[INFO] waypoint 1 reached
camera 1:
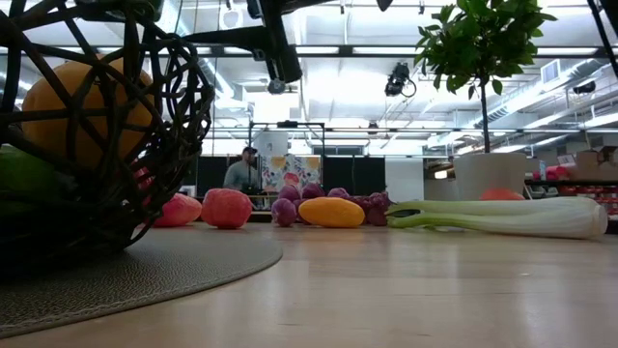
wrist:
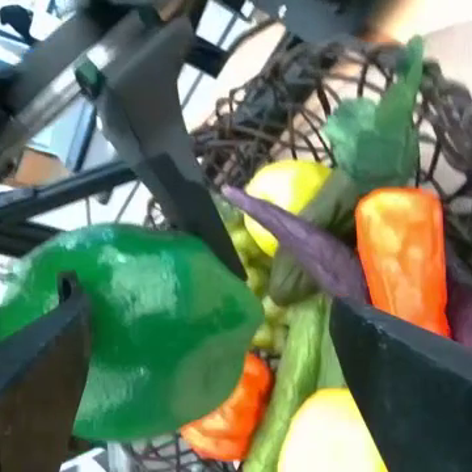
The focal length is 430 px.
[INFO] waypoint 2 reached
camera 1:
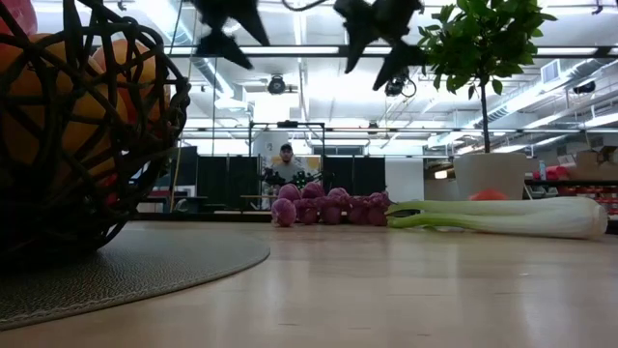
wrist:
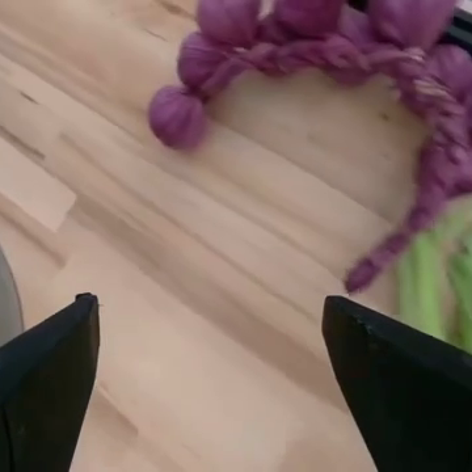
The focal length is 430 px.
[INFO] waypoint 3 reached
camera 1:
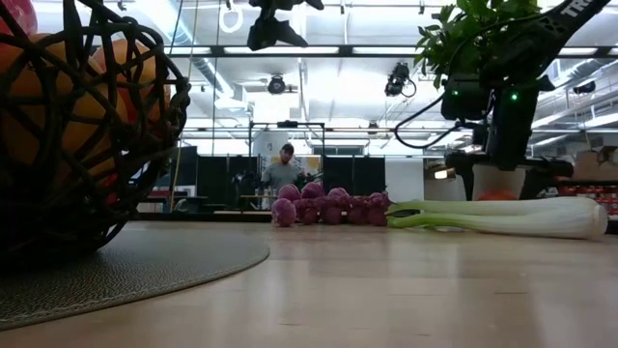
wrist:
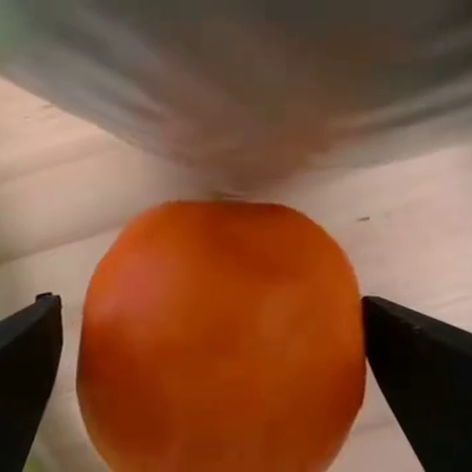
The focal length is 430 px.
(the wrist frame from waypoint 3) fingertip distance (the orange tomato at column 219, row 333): 26 millimeters
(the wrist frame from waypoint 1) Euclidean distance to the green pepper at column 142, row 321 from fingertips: 19 millimeters
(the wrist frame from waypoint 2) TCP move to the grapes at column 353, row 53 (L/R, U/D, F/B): 108 millimeters right / 73 millimeters up / 213 millimeters forward
